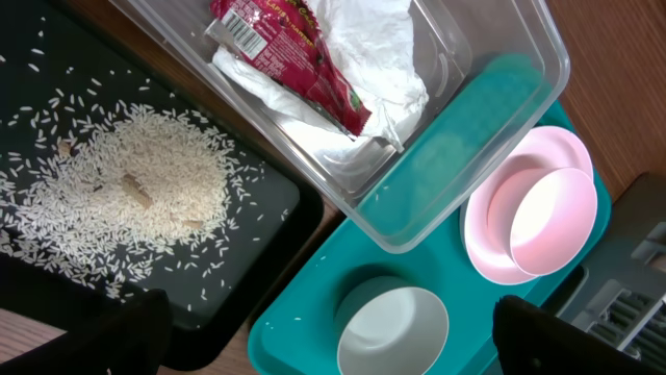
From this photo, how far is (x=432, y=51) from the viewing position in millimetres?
304

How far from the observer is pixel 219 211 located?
286 millimetres

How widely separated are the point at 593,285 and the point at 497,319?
0.434m

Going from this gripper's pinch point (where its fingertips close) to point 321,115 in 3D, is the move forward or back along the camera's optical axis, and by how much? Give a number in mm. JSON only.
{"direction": "forward", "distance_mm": 140}

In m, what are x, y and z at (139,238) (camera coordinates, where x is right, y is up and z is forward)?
(-0.157, -0.040, 0.270)

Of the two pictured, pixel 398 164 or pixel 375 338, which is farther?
pixel 375 338

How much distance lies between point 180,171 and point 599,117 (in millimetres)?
472

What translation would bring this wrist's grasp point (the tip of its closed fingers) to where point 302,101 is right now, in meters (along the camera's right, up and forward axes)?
(-0.021, 0.095, 0.142)

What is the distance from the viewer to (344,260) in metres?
0.340

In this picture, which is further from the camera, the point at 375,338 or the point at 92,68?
the point at 375,338

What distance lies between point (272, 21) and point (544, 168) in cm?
33.7

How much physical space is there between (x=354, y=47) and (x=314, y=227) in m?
0.158

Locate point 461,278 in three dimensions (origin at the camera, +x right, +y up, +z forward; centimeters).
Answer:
(15.0, -10.6, 39.7)

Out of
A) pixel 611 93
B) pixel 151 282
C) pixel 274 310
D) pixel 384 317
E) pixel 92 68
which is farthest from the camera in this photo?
pixel 611 93

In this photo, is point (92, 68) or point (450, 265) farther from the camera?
point (450, 265)

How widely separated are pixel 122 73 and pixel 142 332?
0.734 ft

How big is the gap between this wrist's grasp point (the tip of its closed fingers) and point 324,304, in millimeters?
264

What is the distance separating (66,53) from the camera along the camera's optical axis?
227mm

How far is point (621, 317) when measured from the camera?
384 mm

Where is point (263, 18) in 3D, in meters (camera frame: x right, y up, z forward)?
(-0.046, 0.111, 0.220)

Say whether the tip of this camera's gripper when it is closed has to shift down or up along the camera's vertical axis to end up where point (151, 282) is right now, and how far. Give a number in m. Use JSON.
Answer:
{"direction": "down", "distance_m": 0.046}

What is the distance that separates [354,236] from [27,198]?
0.859 feet

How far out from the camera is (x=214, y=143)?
271mm

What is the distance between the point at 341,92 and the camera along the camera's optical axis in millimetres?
229

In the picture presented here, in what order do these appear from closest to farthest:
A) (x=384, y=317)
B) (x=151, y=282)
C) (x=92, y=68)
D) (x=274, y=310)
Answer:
1. (x=92, y=68)
2. (x=151, y=282)
3. (x=274, y=310)
4. (x=384, y=317)

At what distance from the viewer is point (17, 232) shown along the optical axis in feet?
0.800

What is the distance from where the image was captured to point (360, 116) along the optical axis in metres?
0.233
